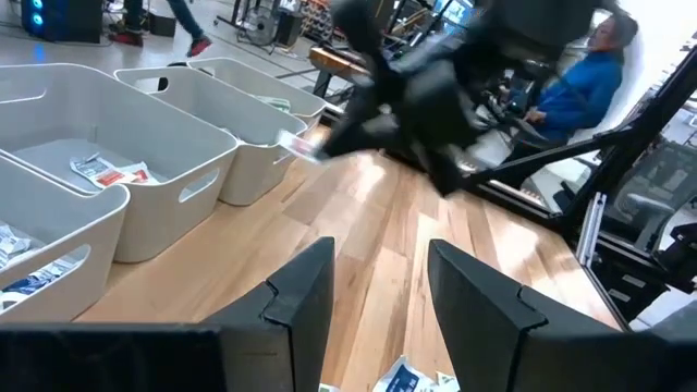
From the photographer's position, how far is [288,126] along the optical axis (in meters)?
0.482

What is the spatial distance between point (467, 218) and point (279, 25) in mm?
3866

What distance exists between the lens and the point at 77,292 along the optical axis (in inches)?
8.55

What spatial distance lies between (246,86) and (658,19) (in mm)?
2879

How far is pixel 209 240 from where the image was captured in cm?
33.3

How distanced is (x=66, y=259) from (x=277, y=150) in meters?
0.213

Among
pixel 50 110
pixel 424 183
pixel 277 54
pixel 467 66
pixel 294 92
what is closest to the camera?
pixel 467 66

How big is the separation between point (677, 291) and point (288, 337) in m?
1.061

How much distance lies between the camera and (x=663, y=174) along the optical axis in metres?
1.038

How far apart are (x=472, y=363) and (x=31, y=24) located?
146.23 inches

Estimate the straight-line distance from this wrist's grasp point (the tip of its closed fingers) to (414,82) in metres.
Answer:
0.198

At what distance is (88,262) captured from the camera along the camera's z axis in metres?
0.214

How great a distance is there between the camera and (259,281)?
311 mm

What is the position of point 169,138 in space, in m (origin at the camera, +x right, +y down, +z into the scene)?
(-0.192, -0.064, 0.370)

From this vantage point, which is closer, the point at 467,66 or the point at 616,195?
the point at 467,66

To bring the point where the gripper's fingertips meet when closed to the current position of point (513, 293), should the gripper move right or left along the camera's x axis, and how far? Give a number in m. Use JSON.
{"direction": "right", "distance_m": 0.022}

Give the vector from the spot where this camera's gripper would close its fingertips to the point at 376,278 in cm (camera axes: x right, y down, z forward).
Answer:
(1.7, 6.6, 27.1)

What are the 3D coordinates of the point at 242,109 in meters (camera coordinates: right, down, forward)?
(-0.153, -0.126, 0.493)

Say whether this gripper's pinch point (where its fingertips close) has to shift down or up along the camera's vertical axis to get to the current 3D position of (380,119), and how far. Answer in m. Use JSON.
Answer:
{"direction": "up", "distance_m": 0.088}

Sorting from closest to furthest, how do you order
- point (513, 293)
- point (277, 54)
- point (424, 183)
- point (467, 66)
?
point (513, 293), point (467, 66), point (424, 183), point (277, 54)

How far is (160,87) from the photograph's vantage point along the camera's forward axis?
1.478 feet

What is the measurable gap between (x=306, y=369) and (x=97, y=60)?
331.0 cm

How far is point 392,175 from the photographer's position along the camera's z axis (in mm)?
669

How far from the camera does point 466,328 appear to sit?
0.258 feet

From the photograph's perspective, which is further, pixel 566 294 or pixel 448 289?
pixel 566 294

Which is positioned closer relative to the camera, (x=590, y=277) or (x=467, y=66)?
(x=467, y=66)

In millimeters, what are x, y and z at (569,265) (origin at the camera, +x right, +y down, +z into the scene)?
(386, 117, 621)
